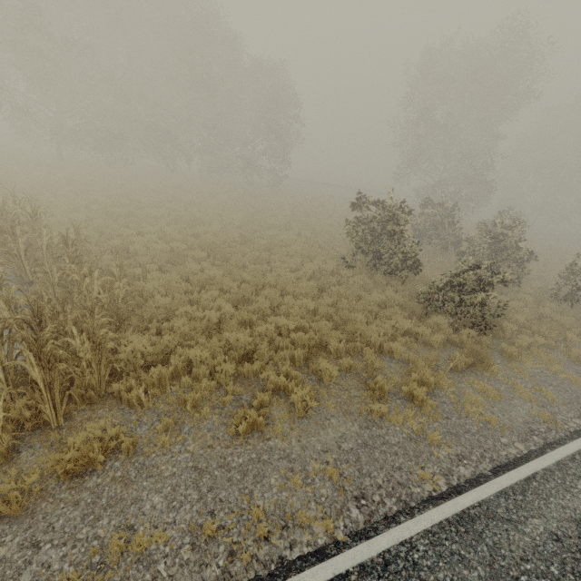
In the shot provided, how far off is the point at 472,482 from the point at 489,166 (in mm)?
32267

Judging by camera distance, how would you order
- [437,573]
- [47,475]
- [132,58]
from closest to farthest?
[437,573] → [47,475] → [132,58]

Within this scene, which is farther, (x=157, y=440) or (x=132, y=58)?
(x=132, y=58)

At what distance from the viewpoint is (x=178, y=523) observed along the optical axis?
151 inches

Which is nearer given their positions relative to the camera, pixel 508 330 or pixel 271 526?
pixel 271 526

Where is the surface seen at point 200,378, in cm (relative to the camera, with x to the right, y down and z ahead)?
(-191, 185, 614)

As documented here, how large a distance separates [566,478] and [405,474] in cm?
302

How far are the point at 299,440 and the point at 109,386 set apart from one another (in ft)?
12.7

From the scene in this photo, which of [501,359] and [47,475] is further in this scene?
[501,359]

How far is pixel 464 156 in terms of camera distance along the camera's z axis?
28812 millimetres

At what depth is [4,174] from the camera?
1864 centimetres

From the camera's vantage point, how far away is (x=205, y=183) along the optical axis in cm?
2969

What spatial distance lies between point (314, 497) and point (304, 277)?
319 inches

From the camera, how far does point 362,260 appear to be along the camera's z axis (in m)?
15.1

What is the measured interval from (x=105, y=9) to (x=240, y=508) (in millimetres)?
33725

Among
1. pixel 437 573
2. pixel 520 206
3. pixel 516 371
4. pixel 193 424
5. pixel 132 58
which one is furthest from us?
pixel 520 206

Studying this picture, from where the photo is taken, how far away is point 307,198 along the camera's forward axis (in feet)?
98.5

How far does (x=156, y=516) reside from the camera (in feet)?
12.7
